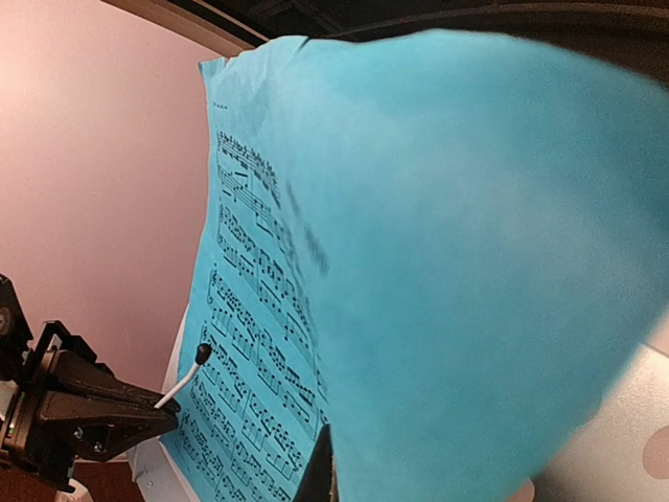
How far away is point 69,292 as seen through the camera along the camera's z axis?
545 mm

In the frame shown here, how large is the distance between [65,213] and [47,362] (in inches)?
19.32

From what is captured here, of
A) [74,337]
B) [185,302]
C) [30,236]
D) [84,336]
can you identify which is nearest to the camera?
[74,337]

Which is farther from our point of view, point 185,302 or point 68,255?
point 185,302

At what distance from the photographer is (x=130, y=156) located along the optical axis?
0.561 m

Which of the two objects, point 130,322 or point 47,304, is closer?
point 47,304

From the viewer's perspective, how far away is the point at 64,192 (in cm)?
49.5

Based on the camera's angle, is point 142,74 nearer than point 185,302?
Yes

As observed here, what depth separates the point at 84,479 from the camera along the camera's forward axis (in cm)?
51.6

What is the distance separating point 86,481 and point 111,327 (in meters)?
0.364

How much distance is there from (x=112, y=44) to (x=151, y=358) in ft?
2.145

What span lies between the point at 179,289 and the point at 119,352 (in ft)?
0.663

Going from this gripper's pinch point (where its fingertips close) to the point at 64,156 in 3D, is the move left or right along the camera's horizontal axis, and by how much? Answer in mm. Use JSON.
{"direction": "left", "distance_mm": 486}

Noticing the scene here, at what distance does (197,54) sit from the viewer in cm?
57.9

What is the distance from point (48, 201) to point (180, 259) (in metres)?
0.301

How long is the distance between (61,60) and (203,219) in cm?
43.3

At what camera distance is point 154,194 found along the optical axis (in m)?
0.614

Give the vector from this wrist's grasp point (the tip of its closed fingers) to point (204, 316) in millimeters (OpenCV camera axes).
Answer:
(-87, -12, 118)

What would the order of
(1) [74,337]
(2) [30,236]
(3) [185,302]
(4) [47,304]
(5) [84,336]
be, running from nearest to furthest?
(1) [74,337] < (2) [30,236] < (4) [47,304] < (5) [84,336] < (3) [185,302]

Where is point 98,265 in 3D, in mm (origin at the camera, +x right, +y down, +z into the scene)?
(-464, 32, 574)

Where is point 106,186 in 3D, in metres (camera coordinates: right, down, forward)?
(-0.428, -0.113, 0.546)

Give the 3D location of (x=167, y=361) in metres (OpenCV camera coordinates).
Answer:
(-0.399, 0.261, 0.730)

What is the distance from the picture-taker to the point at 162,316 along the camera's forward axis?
0.697 metres

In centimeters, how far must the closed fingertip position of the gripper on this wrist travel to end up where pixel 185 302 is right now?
72.3

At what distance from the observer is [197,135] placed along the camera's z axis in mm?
636

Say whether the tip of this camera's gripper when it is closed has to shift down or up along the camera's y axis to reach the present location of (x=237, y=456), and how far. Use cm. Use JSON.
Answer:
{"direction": "down", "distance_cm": 6.4}

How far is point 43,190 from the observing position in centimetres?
46.7
